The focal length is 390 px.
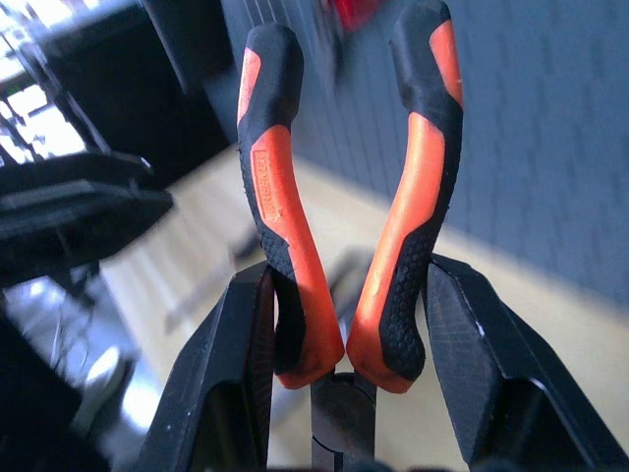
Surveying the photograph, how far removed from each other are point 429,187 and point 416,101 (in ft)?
0.070

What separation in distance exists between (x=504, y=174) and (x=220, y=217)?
35.1cm

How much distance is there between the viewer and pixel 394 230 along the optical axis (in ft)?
0.286

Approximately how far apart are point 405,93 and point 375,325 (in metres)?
0.056

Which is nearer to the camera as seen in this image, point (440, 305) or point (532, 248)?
point (440, 305)

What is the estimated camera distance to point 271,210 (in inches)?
3.49

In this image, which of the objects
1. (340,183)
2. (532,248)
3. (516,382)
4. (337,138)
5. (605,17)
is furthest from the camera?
(340,183)

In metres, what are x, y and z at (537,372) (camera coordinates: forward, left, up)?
(0.061, -0.036, -0.021)

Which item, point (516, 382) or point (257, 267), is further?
point (257, 267)

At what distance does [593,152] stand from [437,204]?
0.190 m

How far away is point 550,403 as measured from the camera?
2.28 inches

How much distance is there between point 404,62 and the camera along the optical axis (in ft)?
0.308

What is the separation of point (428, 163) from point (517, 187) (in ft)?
0.738

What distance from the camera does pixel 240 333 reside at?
2.68 inches

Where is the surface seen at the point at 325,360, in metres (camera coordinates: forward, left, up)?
(0.084, -0.003, -0.027)

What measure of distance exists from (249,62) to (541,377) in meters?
0.092

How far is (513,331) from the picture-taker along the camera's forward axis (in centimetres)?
6.7

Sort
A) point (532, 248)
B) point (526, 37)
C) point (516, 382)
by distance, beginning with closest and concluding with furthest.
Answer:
point (516, 382) → point (526, 37) → point (532, 248)

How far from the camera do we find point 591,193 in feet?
0.770

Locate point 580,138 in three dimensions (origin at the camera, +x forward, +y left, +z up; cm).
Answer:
(21.9, -15.3, 5.7)

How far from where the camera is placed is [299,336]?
0.275ft

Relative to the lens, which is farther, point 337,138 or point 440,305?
point 337,138

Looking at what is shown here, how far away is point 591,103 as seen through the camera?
0.665 ft
